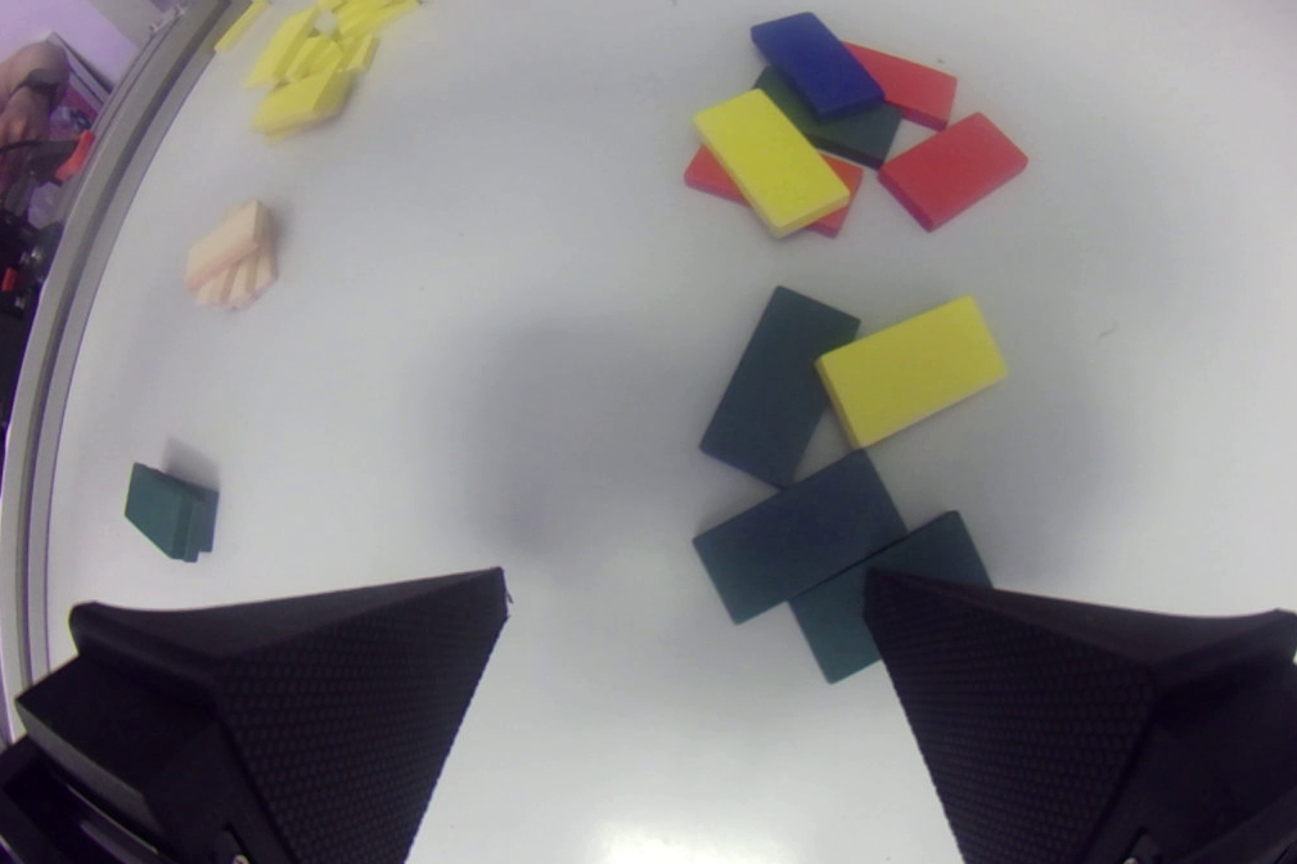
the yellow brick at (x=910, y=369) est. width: 2 centimeters.
